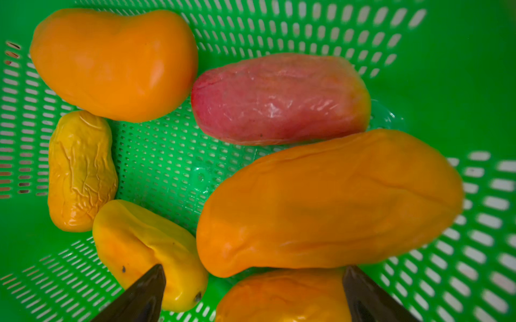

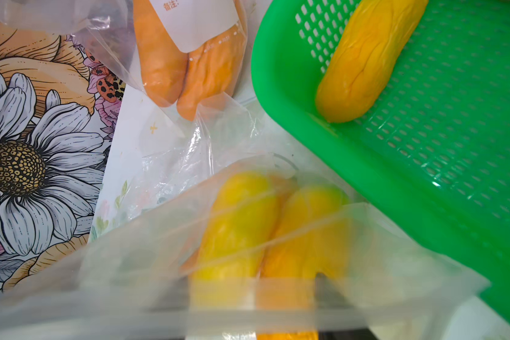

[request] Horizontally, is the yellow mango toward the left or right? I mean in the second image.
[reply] right
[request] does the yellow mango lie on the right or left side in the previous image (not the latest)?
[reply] left
